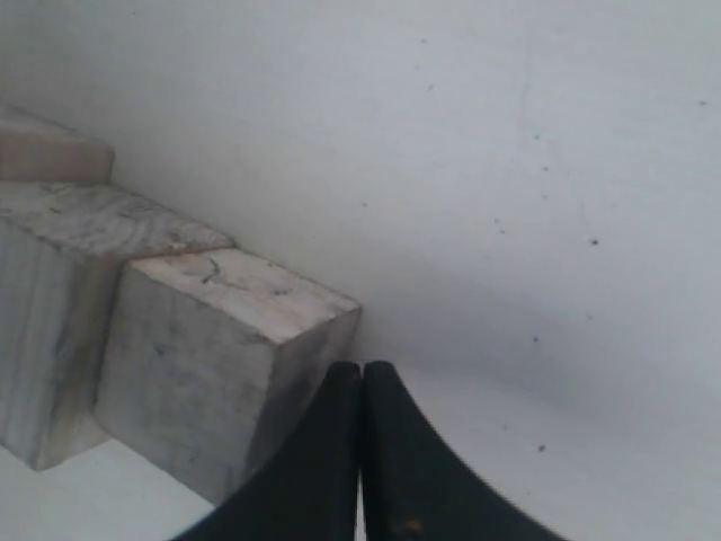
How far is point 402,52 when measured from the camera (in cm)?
12.4

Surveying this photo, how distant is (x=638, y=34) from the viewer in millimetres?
105

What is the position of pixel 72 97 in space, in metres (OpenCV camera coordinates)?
(-0.086, -0.046, 0.169)

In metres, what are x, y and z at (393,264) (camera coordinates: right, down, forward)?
(0.008, 0.004, 0.130)

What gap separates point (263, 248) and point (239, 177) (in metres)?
0.02

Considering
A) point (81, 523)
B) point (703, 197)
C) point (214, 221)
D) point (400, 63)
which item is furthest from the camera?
point (81, 523)

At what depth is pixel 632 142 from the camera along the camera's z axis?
0.350 feet

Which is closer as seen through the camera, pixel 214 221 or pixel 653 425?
pixel 653 425

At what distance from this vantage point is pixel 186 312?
10.8 centimetres

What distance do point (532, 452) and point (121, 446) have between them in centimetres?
12.6

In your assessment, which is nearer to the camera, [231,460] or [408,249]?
[231,460]

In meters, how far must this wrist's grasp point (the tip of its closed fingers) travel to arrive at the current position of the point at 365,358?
0.02

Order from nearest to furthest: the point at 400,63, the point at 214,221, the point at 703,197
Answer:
the point at 703,197, the point at 400,63, the point at 214,221

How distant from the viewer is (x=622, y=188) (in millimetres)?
108

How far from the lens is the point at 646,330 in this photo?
0.356 ft

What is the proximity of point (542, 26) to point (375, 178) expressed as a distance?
0.153 ft

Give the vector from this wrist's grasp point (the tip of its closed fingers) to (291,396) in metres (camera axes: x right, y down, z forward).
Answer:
(-0.013, -0.002, -0.008)

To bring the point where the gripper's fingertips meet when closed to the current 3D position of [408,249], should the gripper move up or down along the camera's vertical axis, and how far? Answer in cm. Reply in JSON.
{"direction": "up", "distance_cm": 3.2}

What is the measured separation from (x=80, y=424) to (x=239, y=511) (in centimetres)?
6.9

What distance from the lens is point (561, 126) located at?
112mm

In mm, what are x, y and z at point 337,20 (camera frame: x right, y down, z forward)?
(-5, -53, 130)

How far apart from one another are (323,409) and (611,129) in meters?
0.08

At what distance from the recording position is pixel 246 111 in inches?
5.64

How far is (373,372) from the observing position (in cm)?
10.9

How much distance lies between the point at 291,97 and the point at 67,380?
0.08 m

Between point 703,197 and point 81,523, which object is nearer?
point 703,197

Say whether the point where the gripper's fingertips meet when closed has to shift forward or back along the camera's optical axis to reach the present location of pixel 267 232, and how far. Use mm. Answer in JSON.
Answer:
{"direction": "forward", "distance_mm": 24}
